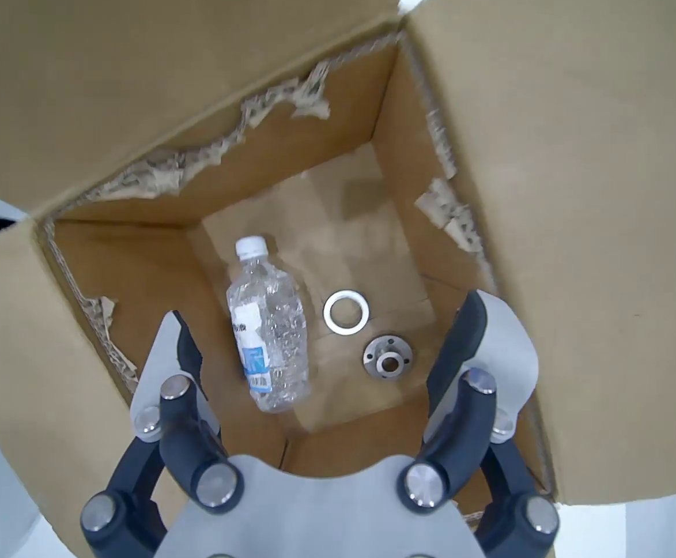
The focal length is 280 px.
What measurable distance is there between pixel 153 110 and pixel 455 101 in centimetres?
15.1

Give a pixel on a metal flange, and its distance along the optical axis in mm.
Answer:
(388, 358), 305 mm

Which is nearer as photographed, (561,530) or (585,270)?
(585,270)

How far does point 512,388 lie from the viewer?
76mm

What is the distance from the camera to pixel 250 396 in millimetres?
286

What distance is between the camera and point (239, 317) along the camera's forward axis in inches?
10.08

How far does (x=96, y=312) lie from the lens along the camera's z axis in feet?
0.540

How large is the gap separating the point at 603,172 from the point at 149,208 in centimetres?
28.6

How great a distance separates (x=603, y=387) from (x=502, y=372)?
0.419 feet

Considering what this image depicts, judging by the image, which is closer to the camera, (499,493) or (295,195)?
(499,493)

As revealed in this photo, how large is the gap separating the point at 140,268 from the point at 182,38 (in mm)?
165

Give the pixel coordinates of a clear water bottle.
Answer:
(268, 335)

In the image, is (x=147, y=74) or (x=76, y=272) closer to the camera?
(x=147, y=74)

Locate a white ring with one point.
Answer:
(346,312)

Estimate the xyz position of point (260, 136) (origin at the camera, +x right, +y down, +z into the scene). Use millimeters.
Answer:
(-51, -89, 175)

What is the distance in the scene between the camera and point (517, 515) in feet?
0.207

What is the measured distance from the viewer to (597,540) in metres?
0.367

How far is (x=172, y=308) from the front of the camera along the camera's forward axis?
0.229m

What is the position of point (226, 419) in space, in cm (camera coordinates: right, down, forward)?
(-9.9, 12.6, 23.9)

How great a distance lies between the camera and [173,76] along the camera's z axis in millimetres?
123
